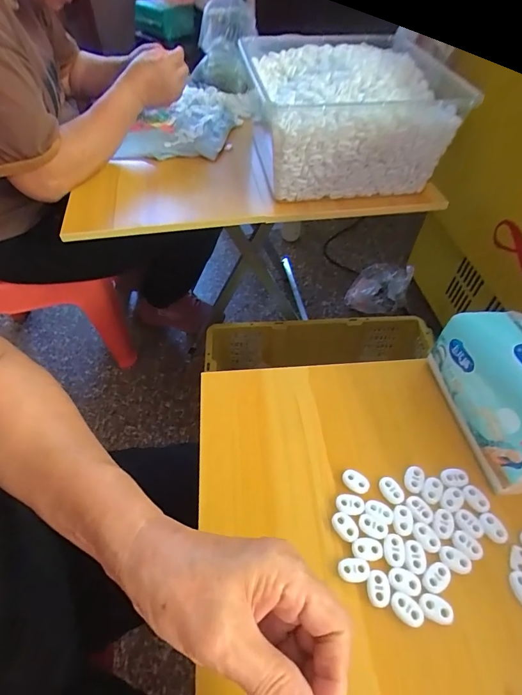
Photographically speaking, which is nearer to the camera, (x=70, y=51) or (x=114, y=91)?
(x=114, y=91)

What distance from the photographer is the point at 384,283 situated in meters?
1.15

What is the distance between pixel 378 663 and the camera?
0.24m

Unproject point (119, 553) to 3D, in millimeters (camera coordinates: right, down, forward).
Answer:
(-77, 112, 204)

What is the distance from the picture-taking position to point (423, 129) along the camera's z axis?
51.2 centimetres

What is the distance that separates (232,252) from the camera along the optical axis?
1.31m

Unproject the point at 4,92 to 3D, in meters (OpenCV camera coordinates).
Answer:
(-0.330, -0.328, 0.484)

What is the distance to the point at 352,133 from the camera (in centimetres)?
49.9

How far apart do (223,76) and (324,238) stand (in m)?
0.66

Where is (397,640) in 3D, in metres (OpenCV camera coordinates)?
(0.092, 0.198, 0.253)

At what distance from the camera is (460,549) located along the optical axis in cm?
28.4

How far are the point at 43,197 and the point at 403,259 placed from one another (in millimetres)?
1201

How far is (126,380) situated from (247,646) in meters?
0.95

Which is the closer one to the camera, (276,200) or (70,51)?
(276,200)

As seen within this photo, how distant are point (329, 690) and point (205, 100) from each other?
0.95 metres

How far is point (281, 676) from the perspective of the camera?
0.18 metres

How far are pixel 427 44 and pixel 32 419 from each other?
970 mm

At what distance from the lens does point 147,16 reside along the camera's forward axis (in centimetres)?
170.4

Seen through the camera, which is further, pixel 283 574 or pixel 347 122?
pixel 347 122

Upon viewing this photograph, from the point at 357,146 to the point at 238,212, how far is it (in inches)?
7.51

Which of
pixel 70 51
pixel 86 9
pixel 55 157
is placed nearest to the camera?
pixel 55 157

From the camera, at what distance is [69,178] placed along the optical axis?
577 millimetres

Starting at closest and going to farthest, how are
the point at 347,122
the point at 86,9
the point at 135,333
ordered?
the point at 347,122, the point at 135,333, the point at 86,9
